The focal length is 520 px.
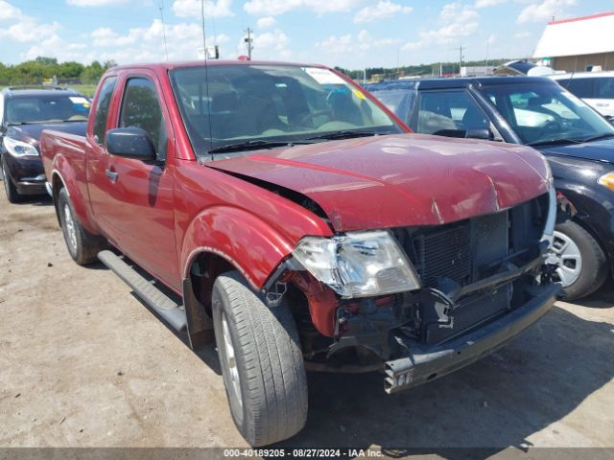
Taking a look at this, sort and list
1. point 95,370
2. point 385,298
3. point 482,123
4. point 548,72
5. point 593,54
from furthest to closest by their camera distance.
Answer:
point 593,54 → point 548,72 → point 482,123 → point 95,370 → point 385,298

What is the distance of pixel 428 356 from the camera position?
7.34 feet

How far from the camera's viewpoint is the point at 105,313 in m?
4.45

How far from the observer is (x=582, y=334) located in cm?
377

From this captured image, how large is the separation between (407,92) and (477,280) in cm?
358

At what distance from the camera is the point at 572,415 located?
288cm

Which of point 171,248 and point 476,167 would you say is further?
point 171,248

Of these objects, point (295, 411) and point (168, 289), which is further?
point (168, 289)

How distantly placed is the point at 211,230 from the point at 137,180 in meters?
1.14

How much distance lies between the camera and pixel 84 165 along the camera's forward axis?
14.9 ft

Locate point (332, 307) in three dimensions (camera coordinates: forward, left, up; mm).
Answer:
(2139, -104, -317)

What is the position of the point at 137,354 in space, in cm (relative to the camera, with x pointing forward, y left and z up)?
(374, 122, -89)

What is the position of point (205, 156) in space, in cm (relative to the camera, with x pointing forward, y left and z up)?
(297, 58, 42)

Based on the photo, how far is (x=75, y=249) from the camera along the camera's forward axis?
5.54 meters

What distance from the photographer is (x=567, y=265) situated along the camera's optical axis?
4.20 meters

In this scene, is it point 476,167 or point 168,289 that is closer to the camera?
point 476,167

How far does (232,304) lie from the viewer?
2416 mm

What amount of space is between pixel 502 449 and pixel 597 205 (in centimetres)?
219

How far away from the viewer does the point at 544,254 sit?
9.40ft

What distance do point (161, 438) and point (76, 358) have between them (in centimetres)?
125

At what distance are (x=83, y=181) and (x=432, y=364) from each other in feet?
11.9

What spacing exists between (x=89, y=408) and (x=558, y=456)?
102 inches

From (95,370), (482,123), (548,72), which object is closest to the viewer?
(95,370)
